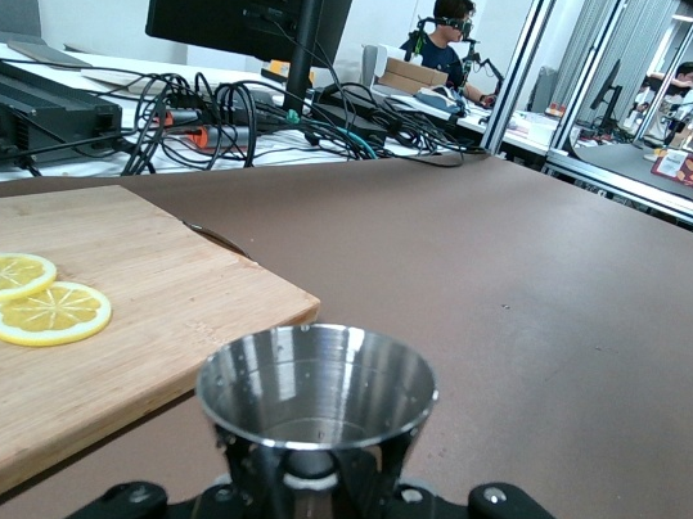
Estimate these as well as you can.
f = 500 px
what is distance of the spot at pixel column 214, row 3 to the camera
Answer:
32.9 in
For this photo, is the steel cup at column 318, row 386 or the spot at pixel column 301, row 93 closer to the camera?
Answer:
the steel cup at column 318, row 386
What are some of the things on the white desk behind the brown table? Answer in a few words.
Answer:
A monitor, tangled cables, cardboard boxes
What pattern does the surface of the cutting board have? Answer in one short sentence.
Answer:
It has a light brown wood grain.
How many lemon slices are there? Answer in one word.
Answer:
Two
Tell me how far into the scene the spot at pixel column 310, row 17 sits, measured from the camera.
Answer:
37.0 in
